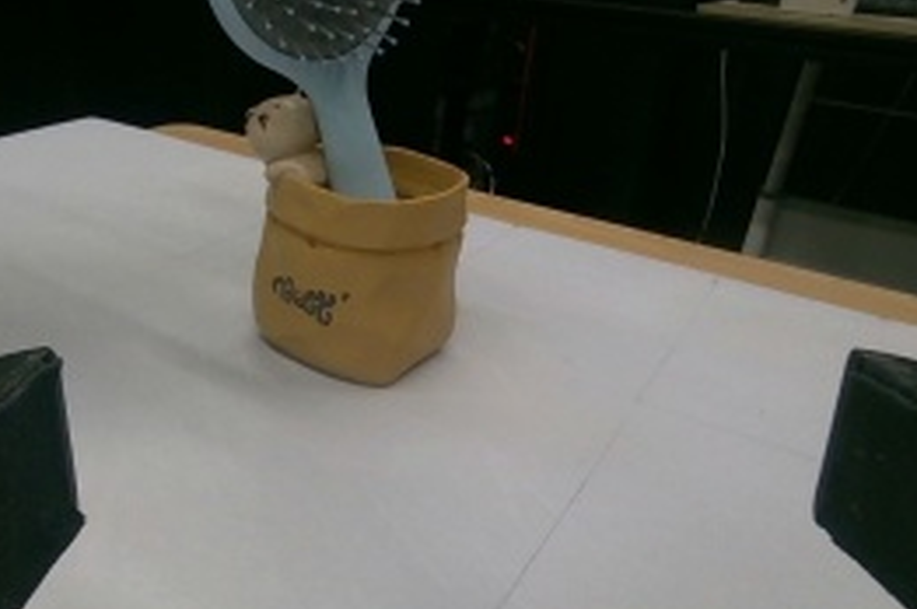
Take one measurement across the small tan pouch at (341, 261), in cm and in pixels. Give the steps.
Real span ≈ 7.7 cm
Endpoints: (259, 253), (454, 274)
Span in pixels = sqrt((454 - 259)^2 + (274 - 253)^2) = 196 px
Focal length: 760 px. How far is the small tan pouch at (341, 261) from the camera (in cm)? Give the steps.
Distance = focal length * real span / span in pixels = 760 * 7.7 / 196 = 29.9 cm
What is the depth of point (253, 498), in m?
0.241
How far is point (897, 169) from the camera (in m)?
1.451
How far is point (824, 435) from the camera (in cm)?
28.3
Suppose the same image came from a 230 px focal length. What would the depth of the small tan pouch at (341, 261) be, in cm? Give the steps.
Distance = focal length * real span / span in pixels = 230 * 7.7 / 196 = 9.0 cm
